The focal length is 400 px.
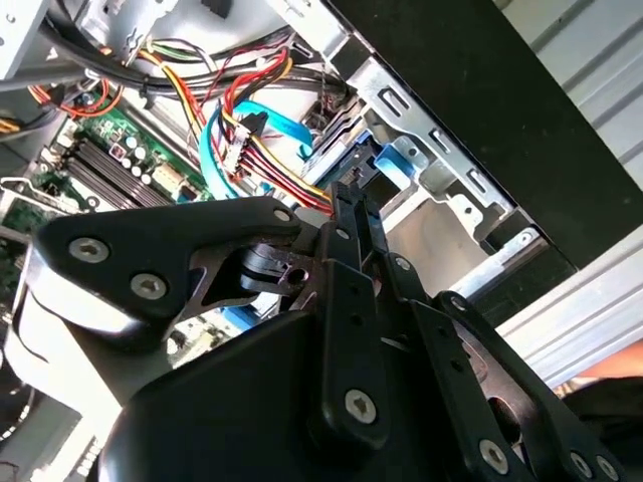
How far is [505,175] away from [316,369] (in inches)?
4.38

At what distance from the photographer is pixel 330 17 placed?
0.130 m

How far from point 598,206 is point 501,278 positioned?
0.147 feet

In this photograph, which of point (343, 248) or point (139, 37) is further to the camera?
point (139, 37)

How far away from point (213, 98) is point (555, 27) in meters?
0.242

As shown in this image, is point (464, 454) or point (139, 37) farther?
point (139, 37)

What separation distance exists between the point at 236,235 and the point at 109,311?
0.037 m

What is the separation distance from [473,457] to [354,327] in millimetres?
31

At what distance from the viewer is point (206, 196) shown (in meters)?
0.319

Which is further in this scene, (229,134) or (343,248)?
(229,134)

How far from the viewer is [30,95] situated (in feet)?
0.981

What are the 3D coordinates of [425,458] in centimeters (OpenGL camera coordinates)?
(1.8, -3.9, -6.9)

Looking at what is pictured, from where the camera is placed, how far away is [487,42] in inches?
5.00

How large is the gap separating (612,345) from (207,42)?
461 mm

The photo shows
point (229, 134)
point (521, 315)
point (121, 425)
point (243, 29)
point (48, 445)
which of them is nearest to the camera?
point (121, 425)

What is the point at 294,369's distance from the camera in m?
0.074

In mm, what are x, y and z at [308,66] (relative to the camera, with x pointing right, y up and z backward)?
(-7, 101, -232)

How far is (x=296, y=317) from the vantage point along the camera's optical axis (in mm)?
87

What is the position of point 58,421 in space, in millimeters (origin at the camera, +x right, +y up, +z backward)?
(-234, -163, -351)

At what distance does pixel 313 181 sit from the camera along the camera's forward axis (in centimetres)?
17.9

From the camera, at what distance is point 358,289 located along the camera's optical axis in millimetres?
94

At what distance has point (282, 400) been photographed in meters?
0.067

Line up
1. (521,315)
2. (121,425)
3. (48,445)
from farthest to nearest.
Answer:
1. (521,315)
2. (48,445)
3. (121,425)
